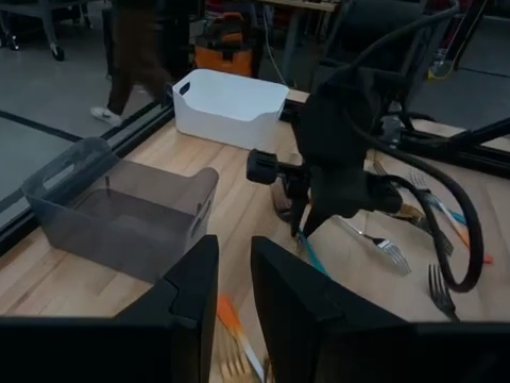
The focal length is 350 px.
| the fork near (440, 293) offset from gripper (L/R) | right by 25.9 cm |
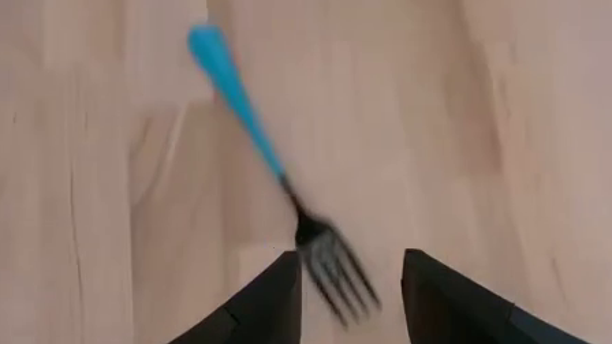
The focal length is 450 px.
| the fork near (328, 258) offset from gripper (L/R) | left by 0.5 cm |
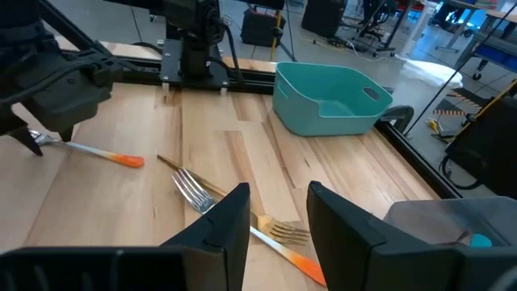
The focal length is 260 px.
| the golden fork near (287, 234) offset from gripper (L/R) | right by 2.4 cm |
